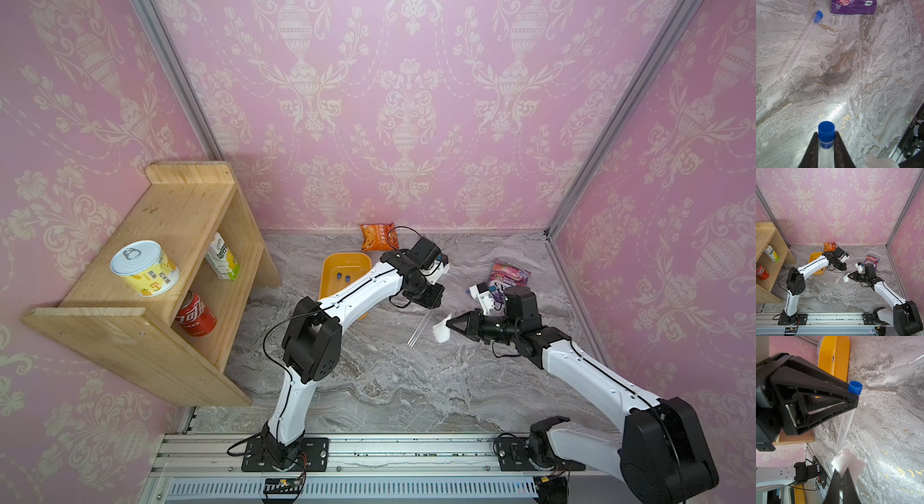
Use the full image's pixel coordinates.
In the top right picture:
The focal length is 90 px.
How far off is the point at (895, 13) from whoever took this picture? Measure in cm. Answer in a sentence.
Measured from the camera, the point at (895, 13) is 32.8 centimetres away.

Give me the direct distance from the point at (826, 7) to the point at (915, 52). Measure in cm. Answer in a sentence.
Measured in 3D, the distance from the point at (826, 7) to the point at (915, 52) is 34.9 centimetres.

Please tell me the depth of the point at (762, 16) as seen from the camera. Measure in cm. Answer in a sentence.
The point at (762, 16) is at a depth of 15.6 centimetres.

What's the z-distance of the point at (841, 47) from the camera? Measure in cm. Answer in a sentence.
The point at (841, 47) has a depth from the camera of 24.0 centimetres.

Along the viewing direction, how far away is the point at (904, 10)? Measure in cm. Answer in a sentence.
From where the picture was taken, the point at (904, 10) is about 34.9 centimetres away.

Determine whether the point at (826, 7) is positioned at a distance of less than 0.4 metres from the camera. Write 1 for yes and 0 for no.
1

